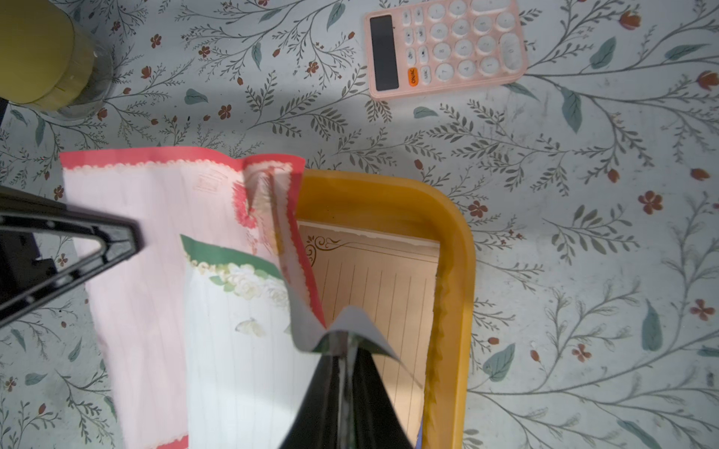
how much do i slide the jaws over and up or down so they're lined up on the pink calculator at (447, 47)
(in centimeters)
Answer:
8.9 cm to the right; 11.8 cm up
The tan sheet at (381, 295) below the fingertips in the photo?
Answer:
no
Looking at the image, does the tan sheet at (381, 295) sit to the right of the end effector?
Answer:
yes
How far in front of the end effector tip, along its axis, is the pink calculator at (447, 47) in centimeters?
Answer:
21.6 cm
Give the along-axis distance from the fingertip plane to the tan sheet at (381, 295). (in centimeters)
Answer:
10.5 cm
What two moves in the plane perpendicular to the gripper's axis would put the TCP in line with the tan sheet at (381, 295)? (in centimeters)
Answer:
2.6 cm to the right; 6.2 cm down
